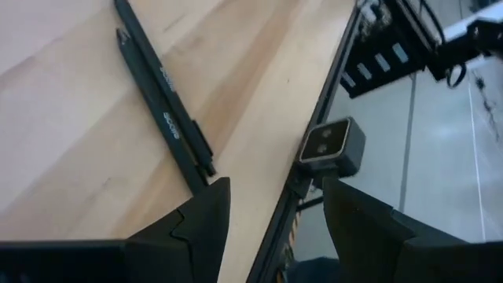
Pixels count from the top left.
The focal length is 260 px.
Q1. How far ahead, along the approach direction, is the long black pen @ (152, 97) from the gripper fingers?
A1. 6.9 centimetres

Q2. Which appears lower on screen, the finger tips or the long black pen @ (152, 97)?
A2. the finger tips

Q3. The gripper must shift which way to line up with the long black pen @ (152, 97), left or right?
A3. left

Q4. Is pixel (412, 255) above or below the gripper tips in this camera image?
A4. below

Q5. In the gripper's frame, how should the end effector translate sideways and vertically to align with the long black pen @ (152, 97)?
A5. left: 7.6 centimetres / up: 2.8 centimetres

